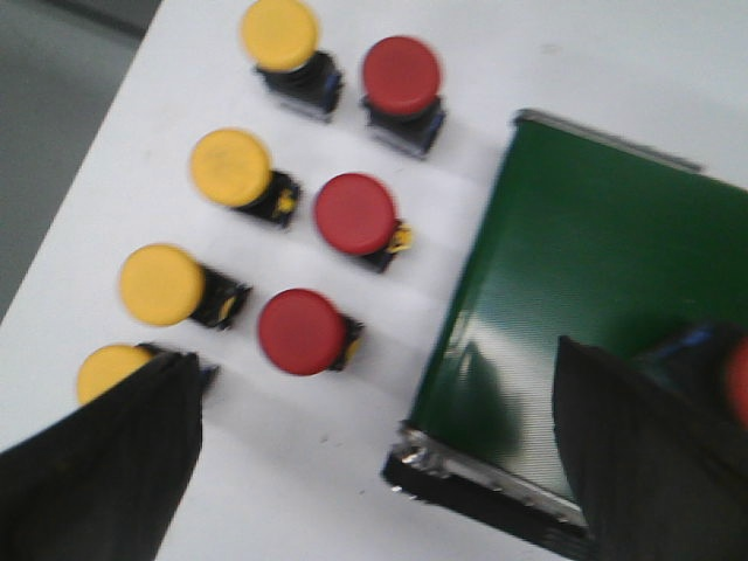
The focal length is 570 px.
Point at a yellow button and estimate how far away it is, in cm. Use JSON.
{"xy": [278, 28], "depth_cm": 27.0}
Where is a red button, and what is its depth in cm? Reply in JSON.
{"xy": [401, 67], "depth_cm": 26.2}
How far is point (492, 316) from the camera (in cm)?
24.7
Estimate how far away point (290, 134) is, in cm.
34.1
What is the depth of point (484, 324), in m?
0.247
